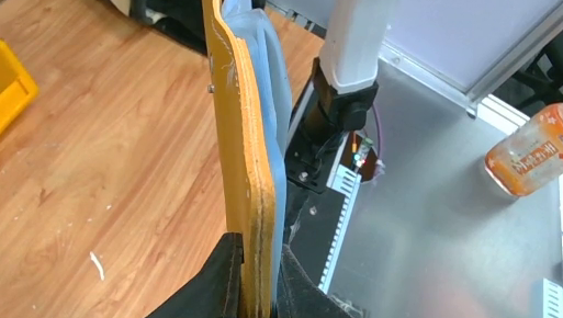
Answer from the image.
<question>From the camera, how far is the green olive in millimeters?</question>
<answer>No green olive visible.</answer>
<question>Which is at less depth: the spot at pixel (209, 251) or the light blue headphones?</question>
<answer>Not visible.</answer>
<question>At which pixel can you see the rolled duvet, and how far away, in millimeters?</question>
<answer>Not found.</answer>
